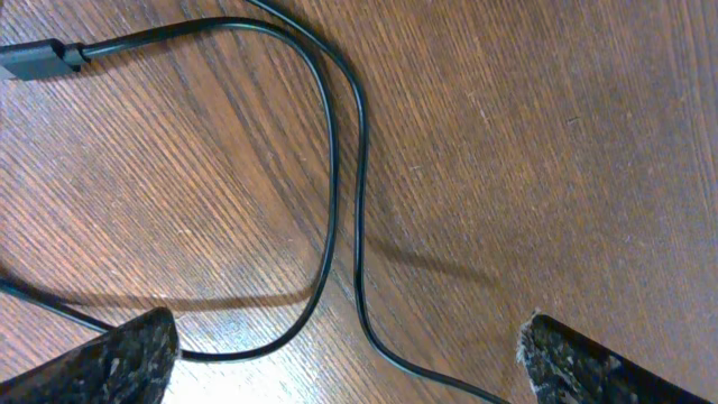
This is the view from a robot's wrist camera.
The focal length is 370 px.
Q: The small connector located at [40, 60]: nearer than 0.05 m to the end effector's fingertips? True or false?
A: false
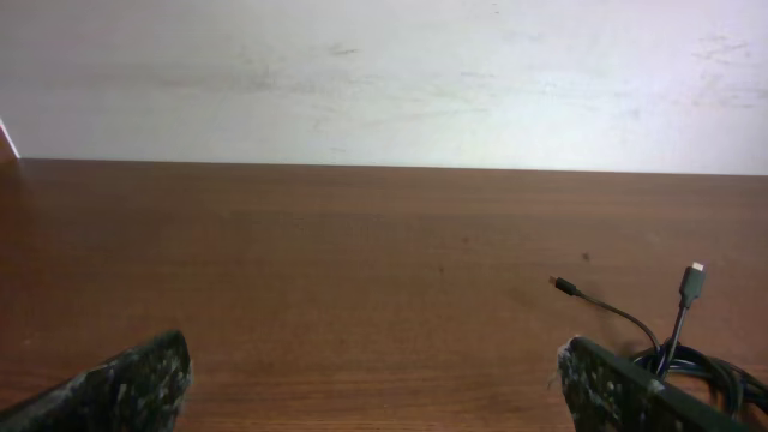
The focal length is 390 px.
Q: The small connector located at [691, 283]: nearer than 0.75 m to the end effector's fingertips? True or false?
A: true
